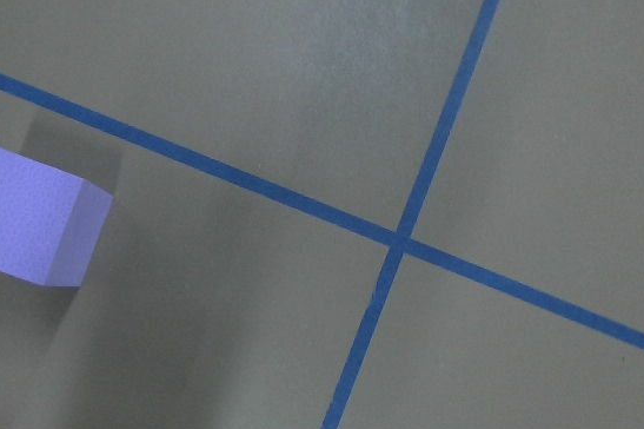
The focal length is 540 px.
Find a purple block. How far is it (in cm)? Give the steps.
Pixel: (26, 219)
Opposite edges: (5, 271), (45, 164)
Apparent span = sqrt((45 - 5)^2 + (271 - 164)^2) = 114 px
Real span ≈ 6.0 cm
Distance = focal length * real span / apparent span = 540 * 6.0 / 114 = 28.4 cm
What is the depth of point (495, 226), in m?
0.36
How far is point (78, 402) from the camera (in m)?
0.34
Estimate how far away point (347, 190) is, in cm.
35.5
